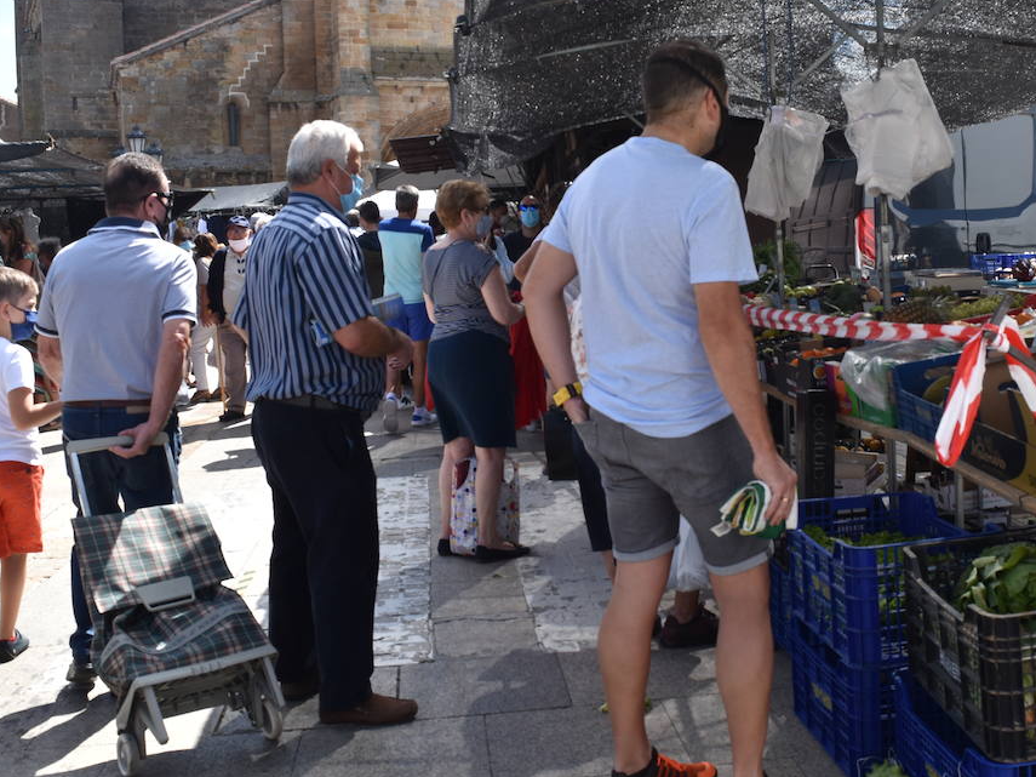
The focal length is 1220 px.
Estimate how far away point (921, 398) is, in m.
3.945
